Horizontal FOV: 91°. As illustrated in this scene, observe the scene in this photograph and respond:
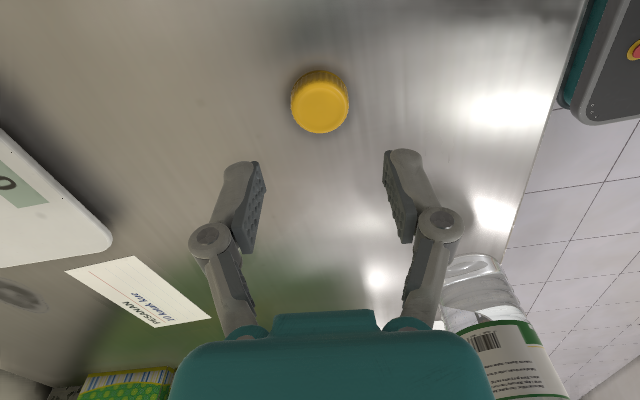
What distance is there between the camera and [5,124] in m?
0.182

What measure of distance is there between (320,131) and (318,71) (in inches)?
1.21

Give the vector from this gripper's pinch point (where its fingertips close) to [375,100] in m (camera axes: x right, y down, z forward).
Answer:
(0.030, -0.049, 0.055)

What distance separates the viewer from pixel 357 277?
30.3cm

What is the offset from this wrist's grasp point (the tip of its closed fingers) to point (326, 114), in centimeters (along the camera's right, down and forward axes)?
(0.2, -3.9, 4.7)

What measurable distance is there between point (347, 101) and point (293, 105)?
0.028m

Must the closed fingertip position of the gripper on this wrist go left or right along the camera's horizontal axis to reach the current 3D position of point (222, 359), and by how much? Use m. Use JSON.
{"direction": "left", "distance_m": 0.019}

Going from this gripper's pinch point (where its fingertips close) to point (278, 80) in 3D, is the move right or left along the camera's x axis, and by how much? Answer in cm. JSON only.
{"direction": "left", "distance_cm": 2.3}

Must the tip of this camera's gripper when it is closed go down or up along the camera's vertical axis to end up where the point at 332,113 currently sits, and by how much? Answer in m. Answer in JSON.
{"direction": "up", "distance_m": 0.039}

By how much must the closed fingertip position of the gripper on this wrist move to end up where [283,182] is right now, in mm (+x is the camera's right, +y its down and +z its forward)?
(-26, -6, 96)

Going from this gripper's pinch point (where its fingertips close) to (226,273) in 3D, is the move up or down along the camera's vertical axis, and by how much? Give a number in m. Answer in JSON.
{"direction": "down", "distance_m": 0.027}

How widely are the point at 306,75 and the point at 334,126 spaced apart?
3.0 centimetres

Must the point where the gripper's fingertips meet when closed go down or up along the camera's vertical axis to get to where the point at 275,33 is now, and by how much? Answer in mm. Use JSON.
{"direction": "up", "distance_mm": 73}

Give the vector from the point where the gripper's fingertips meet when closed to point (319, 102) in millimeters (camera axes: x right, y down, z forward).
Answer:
(-1, -44, 42)

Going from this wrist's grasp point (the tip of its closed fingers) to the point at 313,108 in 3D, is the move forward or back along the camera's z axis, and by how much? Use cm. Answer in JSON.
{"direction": "forward", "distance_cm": 4.4}

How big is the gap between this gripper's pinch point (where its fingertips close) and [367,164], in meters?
0.093

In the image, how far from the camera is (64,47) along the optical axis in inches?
6.03

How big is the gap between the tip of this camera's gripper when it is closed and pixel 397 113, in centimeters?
8.7

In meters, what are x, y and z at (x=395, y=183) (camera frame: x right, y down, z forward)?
(0.026, -0.006, 0.106)

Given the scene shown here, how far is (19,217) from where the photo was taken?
0.210 meters
